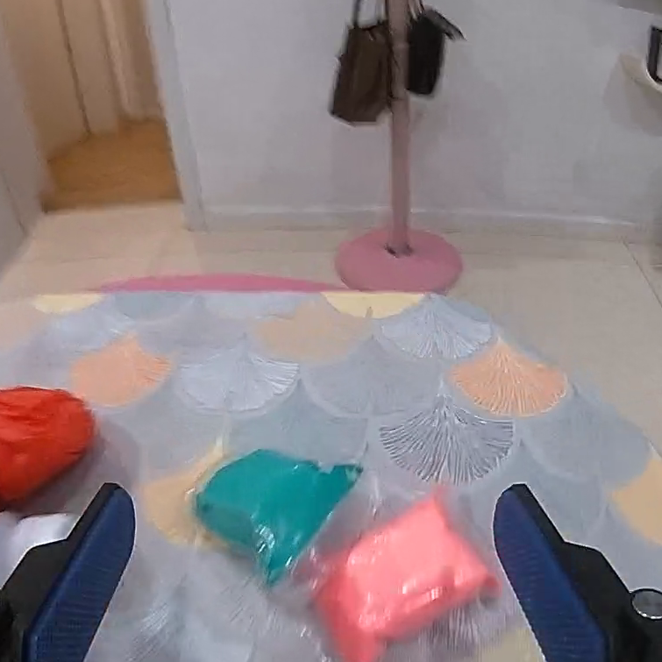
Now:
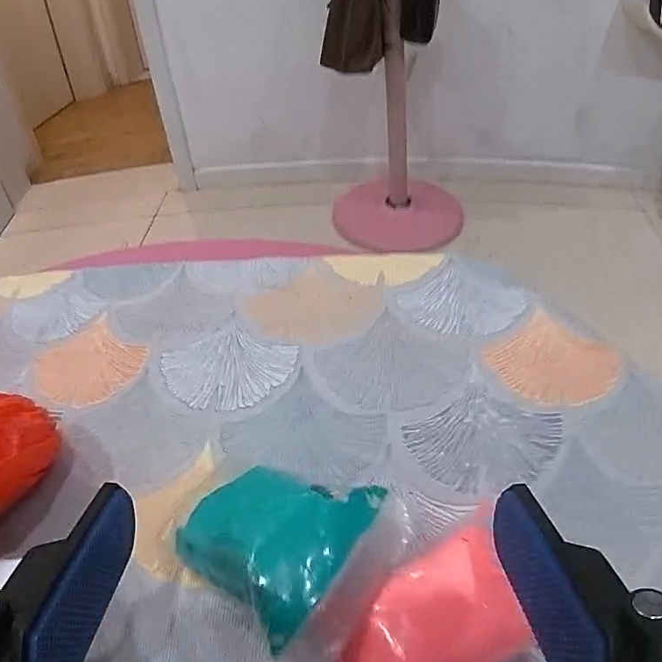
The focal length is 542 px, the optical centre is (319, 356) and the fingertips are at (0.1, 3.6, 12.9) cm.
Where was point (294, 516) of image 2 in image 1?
[291, 480]
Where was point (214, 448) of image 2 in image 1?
[225, 442]
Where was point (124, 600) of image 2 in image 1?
[143, 559]
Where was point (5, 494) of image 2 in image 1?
[51, 466]
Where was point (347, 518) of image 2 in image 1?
[331, 483]
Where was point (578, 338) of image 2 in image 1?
[532, 362]
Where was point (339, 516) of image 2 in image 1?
[325, 482]
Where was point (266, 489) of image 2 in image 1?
[268, 463]
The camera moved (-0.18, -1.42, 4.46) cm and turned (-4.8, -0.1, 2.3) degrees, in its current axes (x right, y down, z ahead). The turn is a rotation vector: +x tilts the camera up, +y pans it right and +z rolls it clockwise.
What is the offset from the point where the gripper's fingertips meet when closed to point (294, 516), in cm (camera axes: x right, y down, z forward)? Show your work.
In image 1: (291, 480)
Lens distortion: small
Without the rotation = (291, 480) rotated by (4.8, 0.1, -2.3) degrees = (296, 434)
Shift in y = 434 - 516 = -82 px
Pixels from centre = 434 - 356 = 78 px
Depth = (focal length × move down - pixels from centre × move ahead) / shift = (542 × (-1.42) - 78 × 4.46) / (-82) = (-769.64 - 347.88) / (-82) = -1117.52 / (-82) = 13.6 cm
Right of the camera ≈ -0.7 cm
Down from the camera ≈ 4.2 cm
From the fingertips = (right, down, depth) - fingertips = (-0.7, 4.2, 13.6) - (0.1, 3.6, 12.9) = (-0.8, 0.6, 0.7) cm
Between the fingers? maybe
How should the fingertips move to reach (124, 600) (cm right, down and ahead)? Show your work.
In image 1: (143, 559)
Lens distortion: too large to triangulate
Depth by eye ≈ 15.5 cm
Right of the camera ≈ -6.3 cm
Down from the camera ≈ 7.9 cm
From the fingertips = (right, down, depth) - fingertips = (-6.3, 7.9, 15.5) - (0.1, 3.6, 12.9) = (-6.4, 4.3, 2.6) cm
Between the fingers? no
